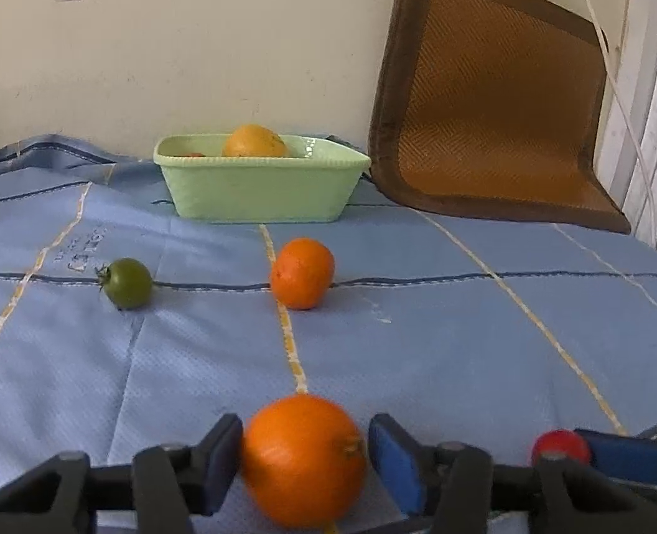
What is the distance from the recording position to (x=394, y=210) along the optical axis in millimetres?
433

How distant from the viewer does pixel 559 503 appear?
0.222ft

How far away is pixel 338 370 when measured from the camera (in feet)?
0.67

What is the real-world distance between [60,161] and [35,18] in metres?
0.17

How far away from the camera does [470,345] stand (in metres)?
0.23

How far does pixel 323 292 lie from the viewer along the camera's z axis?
0.24 m

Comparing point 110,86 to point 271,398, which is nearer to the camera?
point 271,398

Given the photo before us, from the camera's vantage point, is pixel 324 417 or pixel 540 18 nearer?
pixel 324 417

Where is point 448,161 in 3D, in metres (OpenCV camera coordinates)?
(0.145, -0.130, 0.541)

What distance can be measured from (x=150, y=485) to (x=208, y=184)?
0.27 meters

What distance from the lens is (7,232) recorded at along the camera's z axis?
0.973 feet

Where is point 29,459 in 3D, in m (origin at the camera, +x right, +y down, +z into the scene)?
(-0.108, 0.067, 0.131)

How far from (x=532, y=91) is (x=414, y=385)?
49.9cm

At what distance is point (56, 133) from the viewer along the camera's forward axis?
0.43 meters

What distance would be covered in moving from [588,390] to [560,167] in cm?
48.3

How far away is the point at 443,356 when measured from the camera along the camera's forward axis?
22.3cm

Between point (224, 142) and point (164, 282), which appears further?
point (224, 142)
